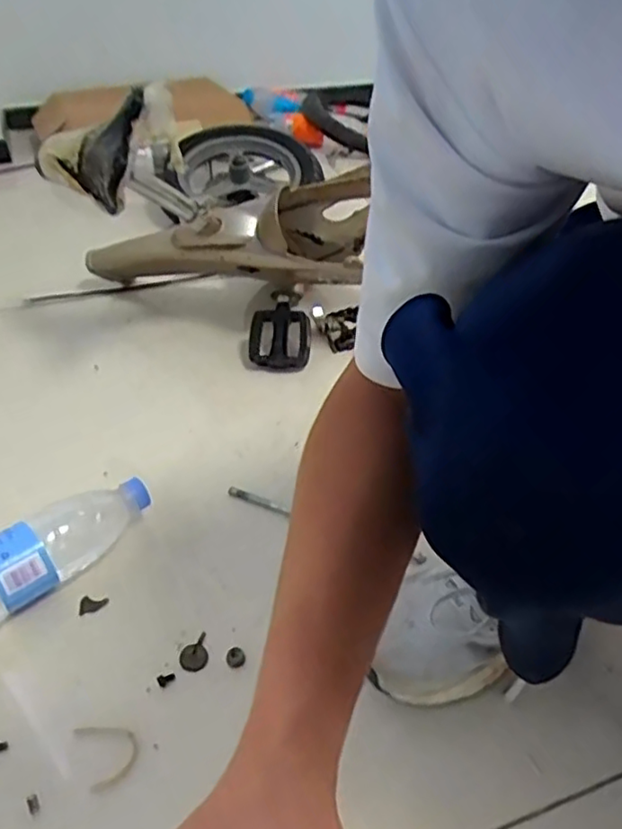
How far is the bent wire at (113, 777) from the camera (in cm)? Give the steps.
Edges: (73, 734), (135, 734)
Physical size ≈ 4.6 cm
Size in pixels = 135 - 73 = 62 px
Focal length ≈ 650 px
Distance from the camera = focal length · physical size / size in pixels = 650 · 4.6 / 62 = 48.2 cm
